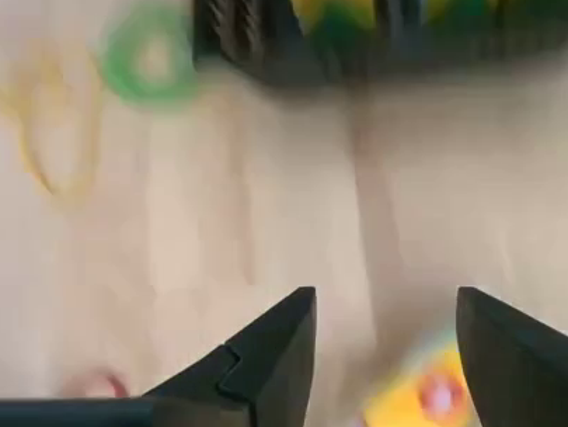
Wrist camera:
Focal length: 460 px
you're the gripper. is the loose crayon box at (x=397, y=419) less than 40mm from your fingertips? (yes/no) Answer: No
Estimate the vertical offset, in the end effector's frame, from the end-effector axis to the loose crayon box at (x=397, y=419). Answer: Down 56mm
